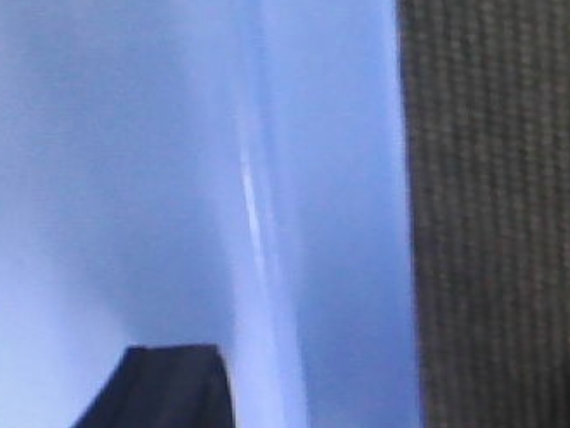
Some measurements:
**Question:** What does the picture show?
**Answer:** A blurry close-up of a glossy pale blue surface beside a dark, woven-looking one, with a dark shape at the bottom edge.

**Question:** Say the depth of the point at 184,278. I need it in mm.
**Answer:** It's 134 mm away.

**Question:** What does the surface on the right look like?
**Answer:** Dark, ribbed or woven

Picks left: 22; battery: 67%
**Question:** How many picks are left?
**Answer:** 22 picks

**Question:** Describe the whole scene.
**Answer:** A smooth, shiny pale blue surface fills most of the view, with a bright streak of reflected light running down it. To its right is a dark, brownish-grey ribbed or woven surface. A dark shape, probably part of the gripper, pokes in at the bottom left.

